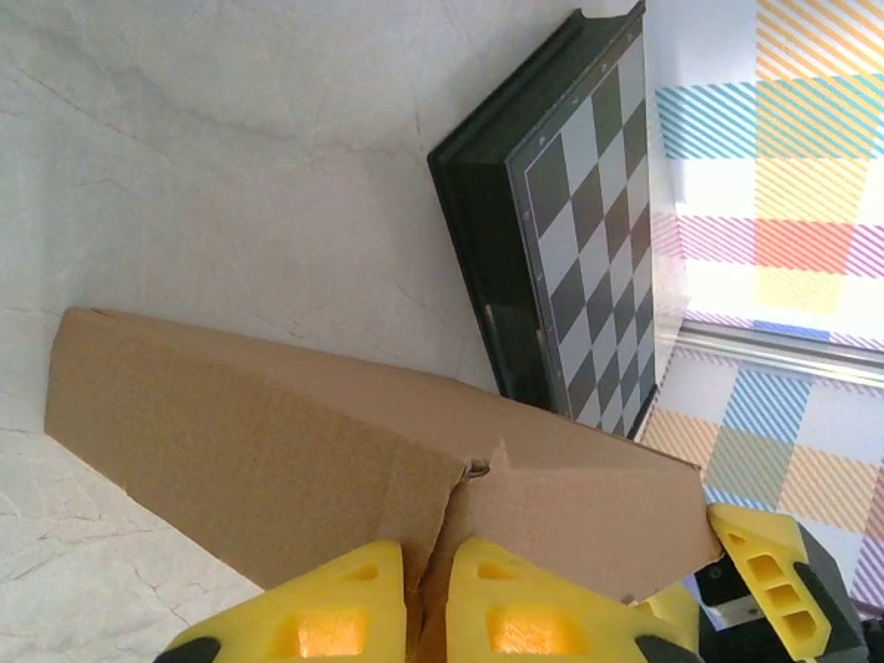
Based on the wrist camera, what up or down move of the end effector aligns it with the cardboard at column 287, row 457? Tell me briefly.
Estimate: 3 millimetres up.
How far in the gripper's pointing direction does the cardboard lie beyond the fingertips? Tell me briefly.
Roughly 28 millimetres ahead of the tips.
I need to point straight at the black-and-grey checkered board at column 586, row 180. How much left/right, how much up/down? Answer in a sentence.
Jog 96 millimetres right and 17 millimetres up.
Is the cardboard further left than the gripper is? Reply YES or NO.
YES
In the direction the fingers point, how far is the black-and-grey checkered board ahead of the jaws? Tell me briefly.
275 millimetres or so.
